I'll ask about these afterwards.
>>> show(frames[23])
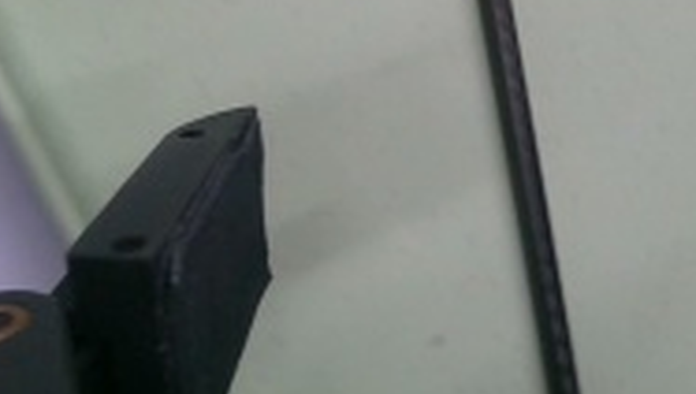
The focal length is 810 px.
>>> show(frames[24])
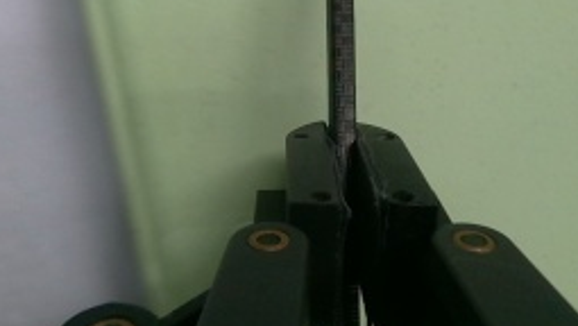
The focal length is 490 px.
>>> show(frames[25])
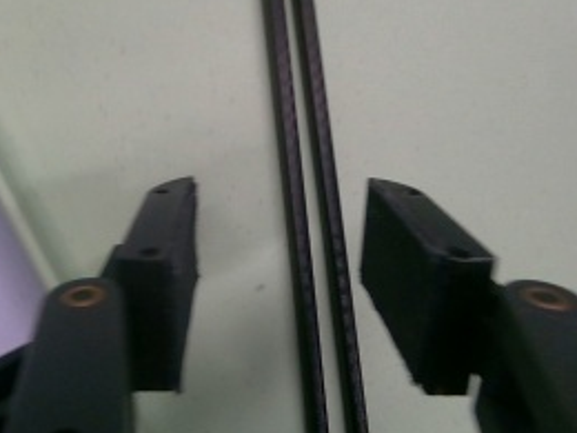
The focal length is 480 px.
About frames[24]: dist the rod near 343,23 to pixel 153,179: 0.050 m.
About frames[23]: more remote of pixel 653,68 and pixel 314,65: Pixel 653,68.
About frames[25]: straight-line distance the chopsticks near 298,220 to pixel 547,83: 0.124 m.
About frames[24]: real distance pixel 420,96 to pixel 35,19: 0.091 m.
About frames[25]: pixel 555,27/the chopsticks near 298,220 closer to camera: The chopsticks near 298,220.
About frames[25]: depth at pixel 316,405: 0.122 m.
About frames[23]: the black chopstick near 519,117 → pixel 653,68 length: 0.039 m.
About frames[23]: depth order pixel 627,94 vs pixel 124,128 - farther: Pixel 627,94.
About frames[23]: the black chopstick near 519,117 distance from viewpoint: 0.156 m.
